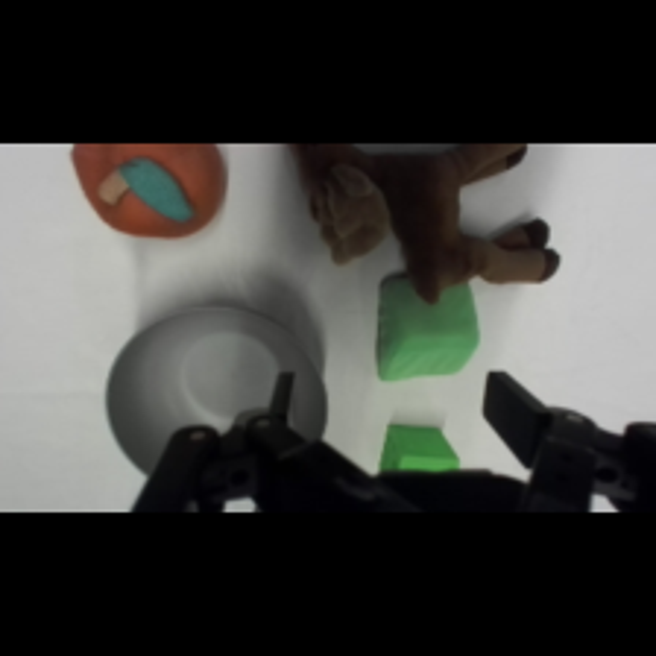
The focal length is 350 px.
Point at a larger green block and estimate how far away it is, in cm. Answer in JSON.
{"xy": [414, 338], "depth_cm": 29.4}
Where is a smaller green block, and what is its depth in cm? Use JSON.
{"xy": [405, 446], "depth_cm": 33.7}
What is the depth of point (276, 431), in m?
0.102
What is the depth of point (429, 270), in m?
0.276
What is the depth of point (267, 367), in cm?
33.7
